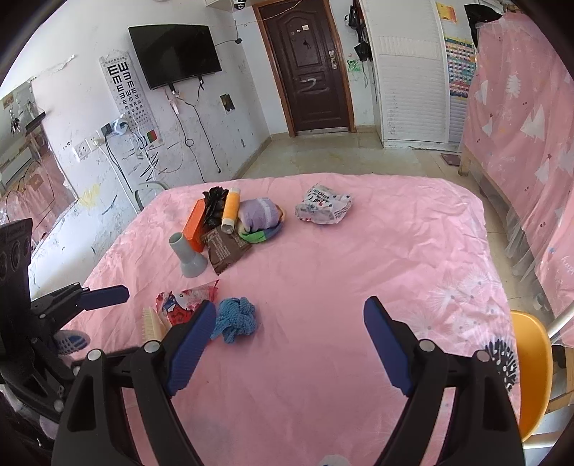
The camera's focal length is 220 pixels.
Guess how far the surface at column 118, row 276 is from the lens.
approx. 26 cm
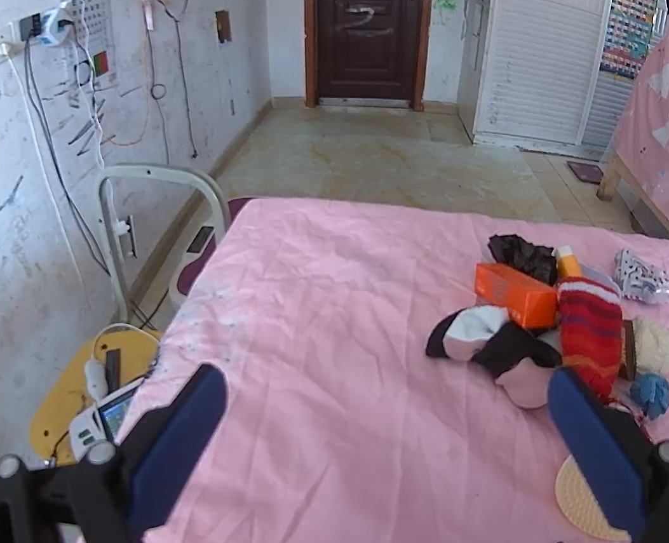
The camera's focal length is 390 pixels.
Guess how far the surface at column 440, row 349 is from the lens.
approx. 25 cm
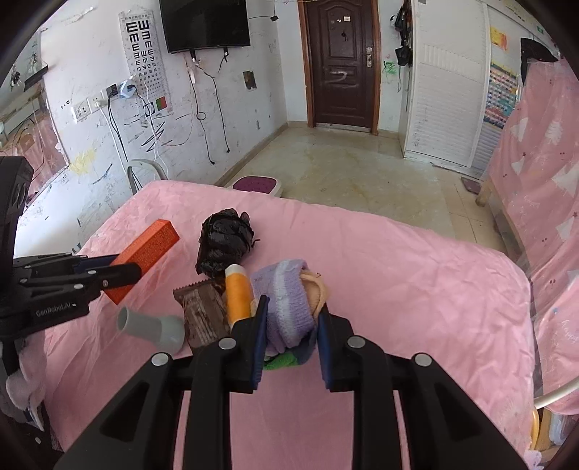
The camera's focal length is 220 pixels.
Guess how far the surface at column 153, row 319 is from the lens.
approx. 13 cm
